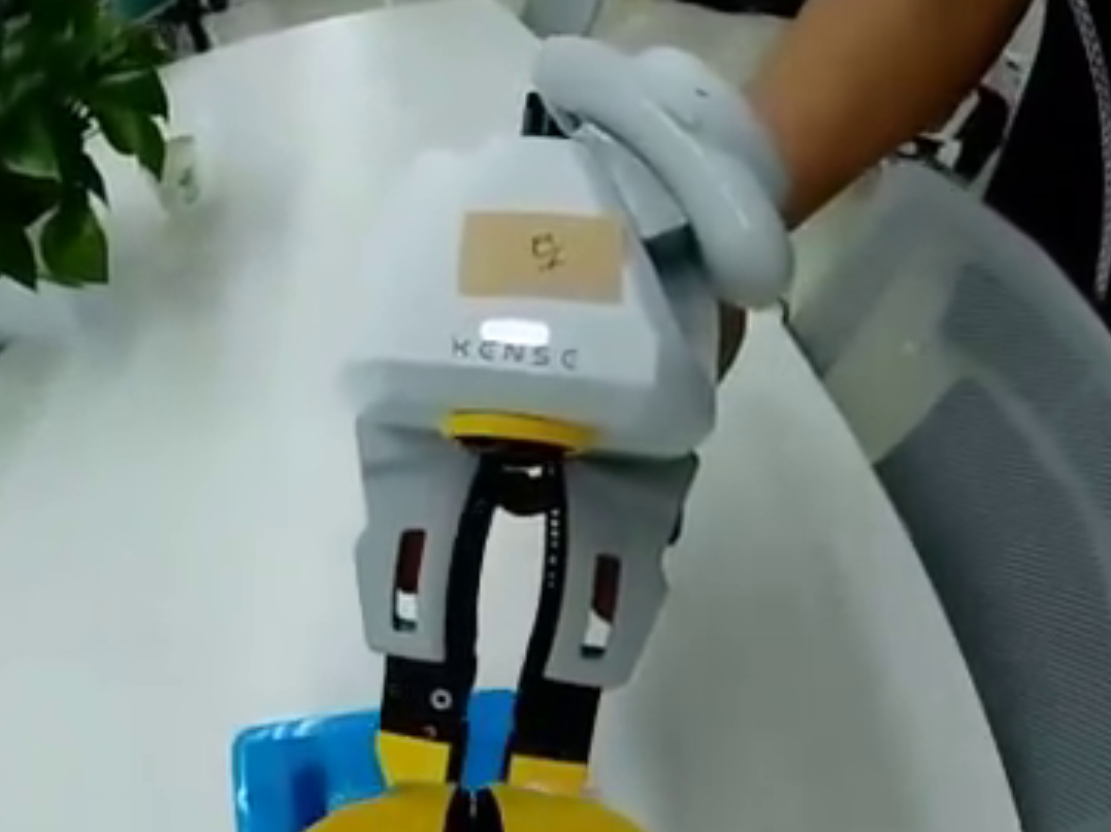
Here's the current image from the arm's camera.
<question>distance camera the blue container
Give it in inches. Tell me briefly.</question>
<answer>Close to 10.8 inches.</answer>
<question>The length of the tan sticker is what? Give it in inches. Tell me briefly.</question>
<answer>Looks like 1.0 inches.</answer>
<question>So how far is the blue container located at (x=301, y=768) from the tan sticker located at (x=521, y=255)? Give it in inches. Tell me briefly.</question>
<answer>Roughly 10.1 inches.</answer>
